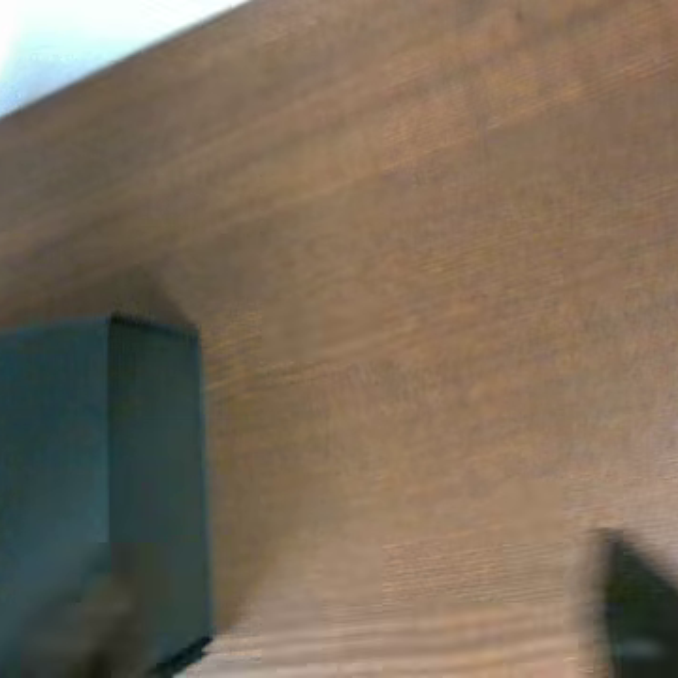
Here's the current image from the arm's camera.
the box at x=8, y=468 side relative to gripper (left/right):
Left
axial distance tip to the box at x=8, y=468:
6.8 inches
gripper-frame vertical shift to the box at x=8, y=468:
Down by 4.4 inches
